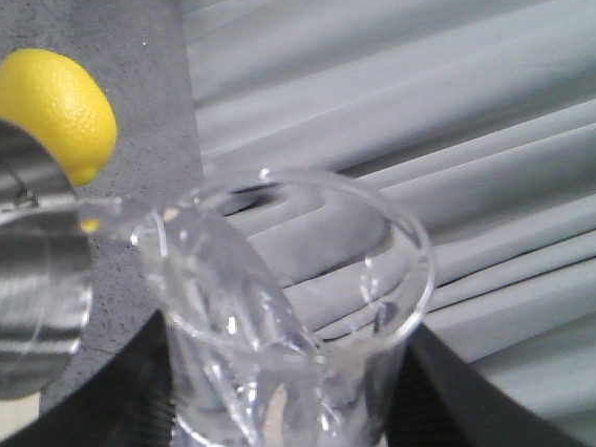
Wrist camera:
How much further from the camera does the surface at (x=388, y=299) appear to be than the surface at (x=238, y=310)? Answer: 0.028 m
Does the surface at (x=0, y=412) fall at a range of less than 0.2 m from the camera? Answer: no
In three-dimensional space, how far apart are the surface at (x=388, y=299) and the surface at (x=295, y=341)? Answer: 0.033 m
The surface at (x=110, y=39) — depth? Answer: 0.548 m
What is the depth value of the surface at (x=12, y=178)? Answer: 0.094 m
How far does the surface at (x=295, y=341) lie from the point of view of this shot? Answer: 0.101 m
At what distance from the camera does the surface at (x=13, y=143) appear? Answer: 0.093 m
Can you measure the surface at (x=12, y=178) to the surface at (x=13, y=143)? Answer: 0.007 m
